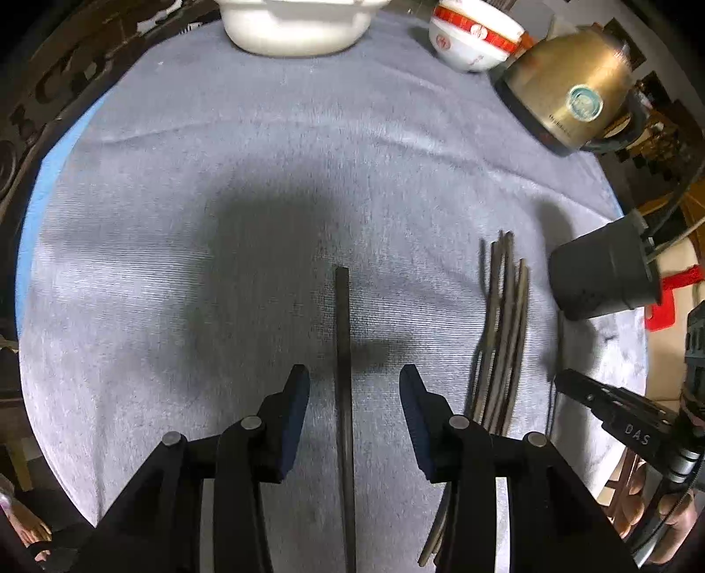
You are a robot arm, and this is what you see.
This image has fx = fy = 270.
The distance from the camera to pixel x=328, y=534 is 4.7 in.
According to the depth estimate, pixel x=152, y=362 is 4.6 in from the camera.
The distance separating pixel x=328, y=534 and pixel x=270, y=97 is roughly 12.3 in.
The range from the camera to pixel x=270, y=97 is 6.5 in.
